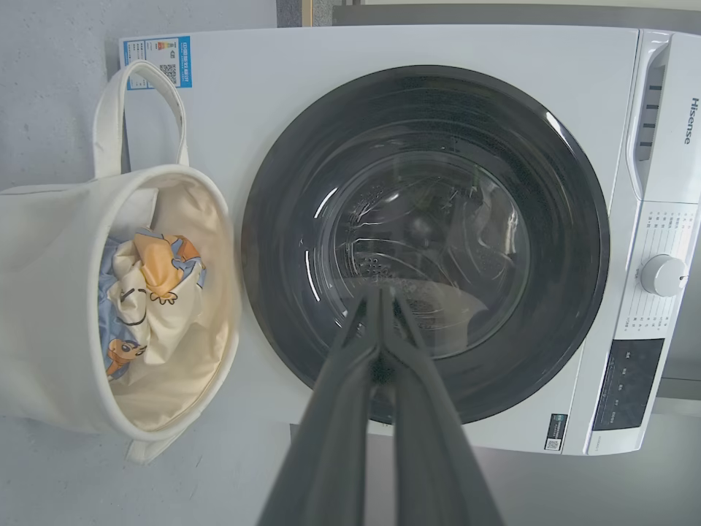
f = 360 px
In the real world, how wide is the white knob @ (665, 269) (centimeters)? 5 centimeters.
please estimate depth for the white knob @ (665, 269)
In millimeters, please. 467 millimeters.
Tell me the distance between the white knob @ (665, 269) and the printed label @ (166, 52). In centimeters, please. 74 centimeters.
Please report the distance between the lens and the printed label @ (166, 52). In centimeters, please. 49 centimeters.
